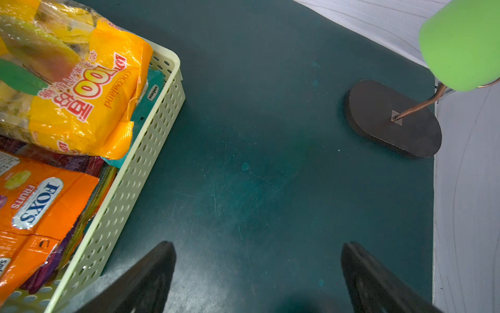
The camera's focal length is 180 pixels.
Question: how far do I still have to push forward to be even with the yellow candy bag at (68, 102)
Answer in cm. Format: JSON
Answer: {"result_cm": 10.3}

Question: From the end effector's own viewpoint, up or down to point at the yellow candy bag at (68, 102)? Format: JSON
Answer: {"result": "up"}

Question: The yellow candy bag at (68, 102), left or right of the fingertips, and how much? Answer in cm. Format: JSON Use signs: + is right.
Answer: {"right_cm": -17.8}

